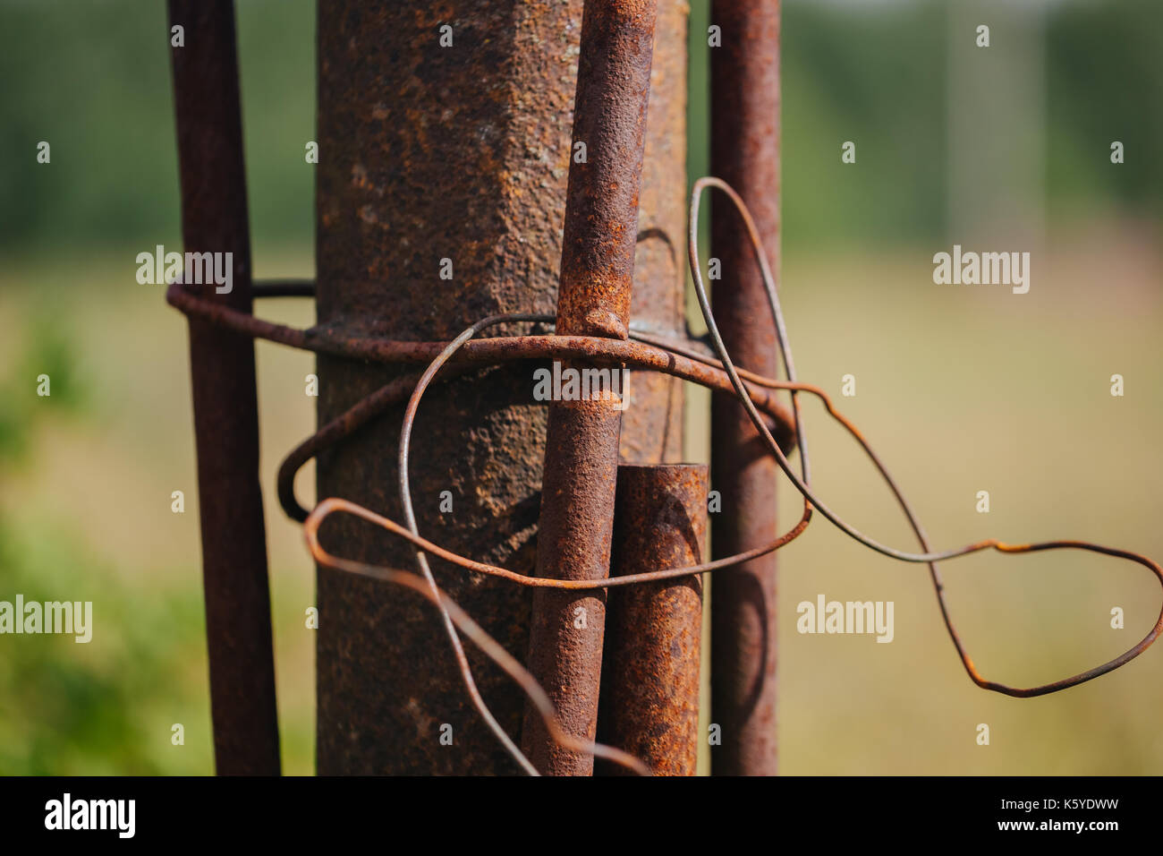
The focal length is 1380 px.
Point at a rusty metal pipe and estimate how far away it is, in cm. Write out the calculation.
Position in the image: (656, 620)
Endpoints: (649, 766), (663, 464)
Span in the image = sqrt((663 - 649)^2 + (766 - 464)^2) = 302 px
Physical span ≈ 8.5 cm
Depth = focal length * physical span / span in the image = 1380 * 8.5 / 302 = 38.8 cm
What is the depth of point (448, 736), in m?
0.390
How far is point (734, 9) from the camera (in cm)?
41.4
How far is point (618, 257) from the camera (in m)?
0.383
